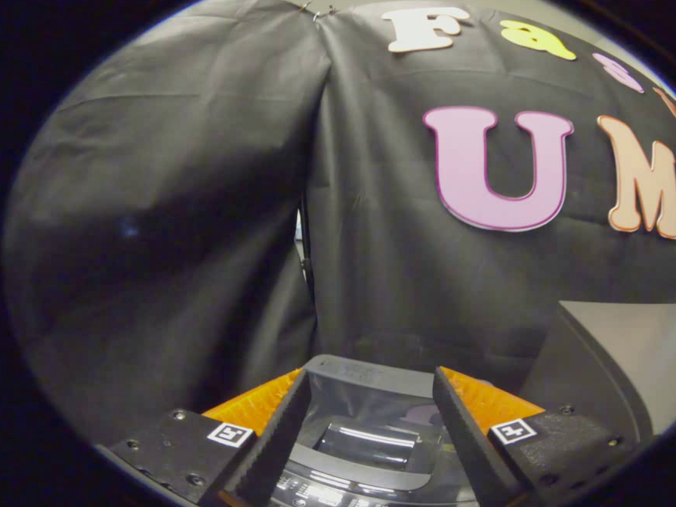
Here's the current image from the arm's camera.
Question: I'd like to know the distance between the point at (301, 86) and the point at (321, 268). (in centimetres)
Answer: Around 49.5 cm, point to point.

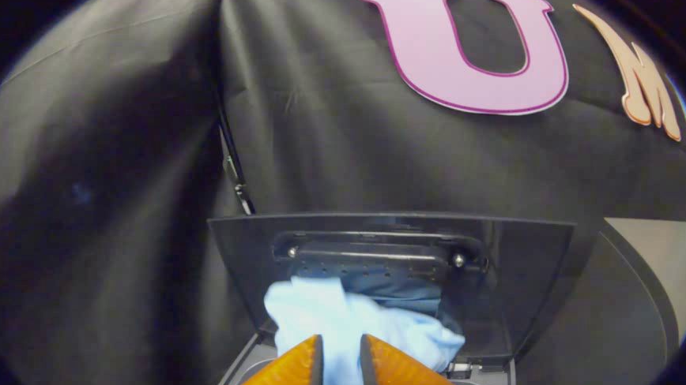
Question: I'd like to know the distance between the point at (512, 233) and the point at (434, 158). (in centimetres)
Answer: Around 23.1 cm, point to point.

